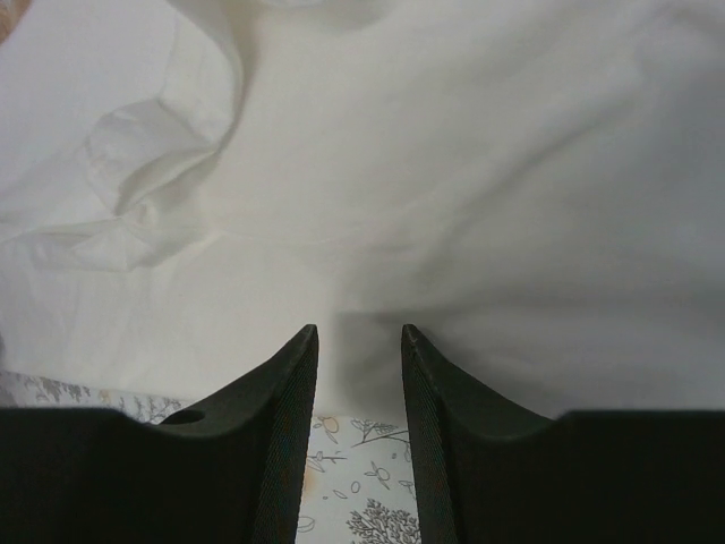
20 cm — is pixel (x=444, y=238) closer than that to the camera? Answer yes or no.
yes

Say the depth of pixel (x=471, y=394). Report lengths in centimetres. Tell me briefly.
It's about 8.7 cm away.

How far does pixel (x=13, y=269) lie from the point of view of this shot (centimetres)? Tell me briefly.
About 36.4 cm.

Tell me the distance from the viewpoint to pixel (x=287, y=130). Report lengths in centimetres. Tell me briefly.
Pixel (x=287, y=130) sits about 16.6 cm away.

Please report the distance between the lens and pixel (x=86, y=235). Report lengths in centimetres. Tell me briefly.
Depth: 27.2 cm.

Seen from the camera, which is farther off, pixel (x=605, y=139) or pixel (x=131, y=349)? Tell me briefly.
Pixel (x=131, y=349) is deeper.

how far is it pixel (x=471, y=394) to pixel (x=444, y=238)
Report lengths in centimetres. Tell me briefly.
Roughly 6.2 cm.

